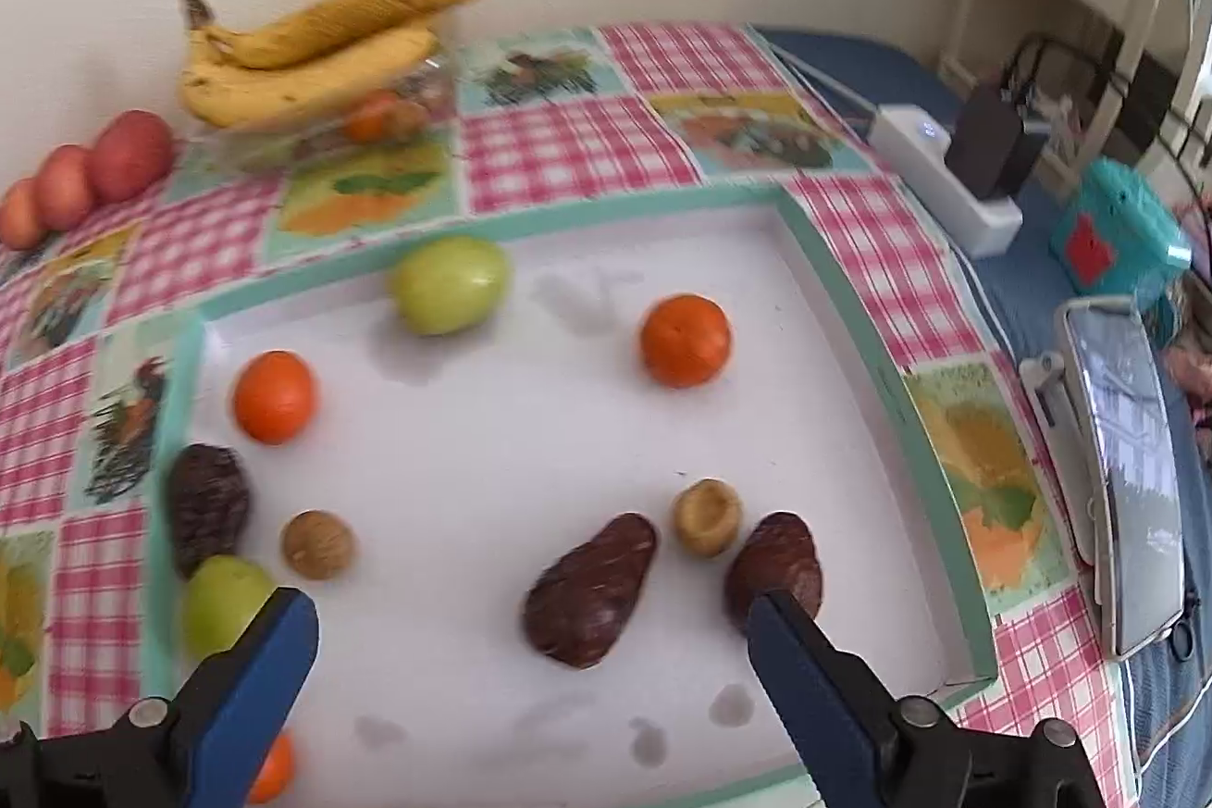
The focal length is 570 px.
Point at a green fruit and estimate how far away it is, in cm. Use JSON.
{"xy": [451, 284], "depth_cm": 21.7}
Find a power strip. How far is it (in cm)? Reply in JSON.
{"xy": [909, 138], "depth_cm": 25.8}
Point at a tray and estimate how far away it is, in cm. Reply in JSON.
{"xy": [472, 455], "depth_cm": 21.5}
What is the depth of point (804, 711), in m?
0.079
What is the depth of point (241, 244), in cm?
29.0
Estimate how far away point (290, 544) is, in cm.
18.8
